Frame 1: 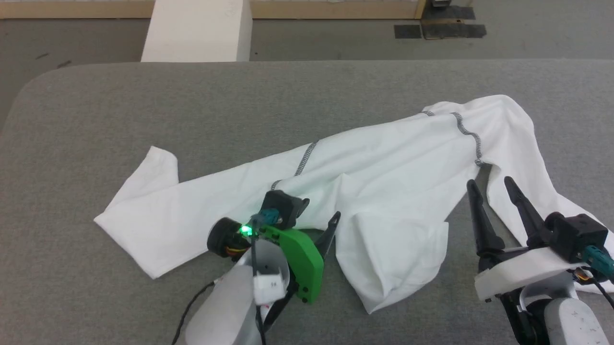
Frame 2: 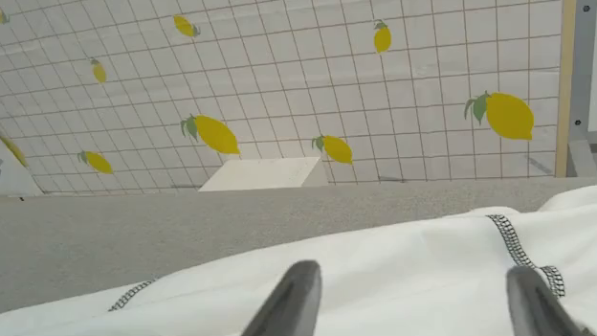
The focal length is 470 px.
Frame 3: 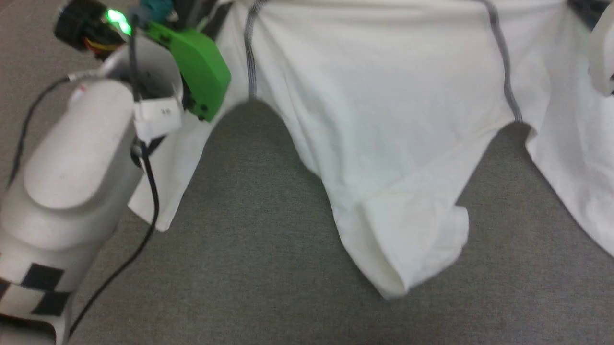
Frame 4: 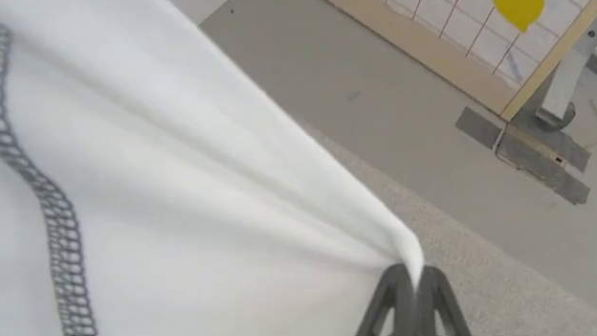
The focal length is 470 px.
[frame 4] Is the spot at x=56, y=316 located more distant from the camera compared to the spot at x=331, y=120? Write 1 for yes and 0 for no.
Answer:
0
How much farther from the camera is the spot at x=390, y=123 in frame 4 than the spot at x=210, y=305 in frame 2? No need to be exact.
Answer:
51 centimetres.
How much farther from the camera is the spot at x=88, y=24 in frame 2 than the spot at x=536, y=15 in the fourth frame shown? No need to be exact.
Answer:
43 centimetres.
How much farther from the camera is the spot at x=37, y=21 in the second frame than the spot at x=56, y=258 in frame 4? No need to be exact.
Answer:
92 centimetres.
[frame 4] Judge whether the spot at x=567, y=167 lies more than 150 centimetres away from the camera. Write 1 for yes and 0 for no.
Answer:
0
